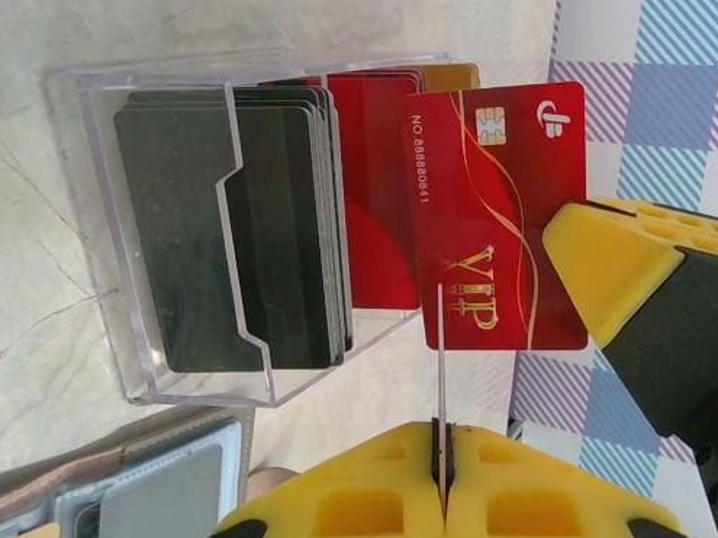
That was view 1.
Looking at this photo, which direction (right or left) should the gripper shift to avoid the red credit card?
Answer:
left
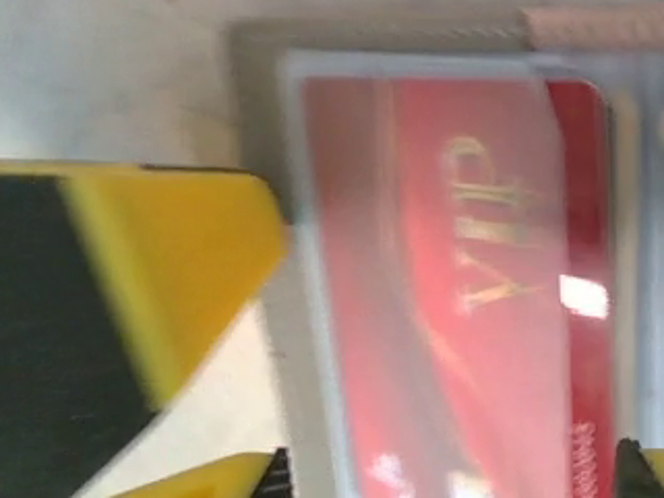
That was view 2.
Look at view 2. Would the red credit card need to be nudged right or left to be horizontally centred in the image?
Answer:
left
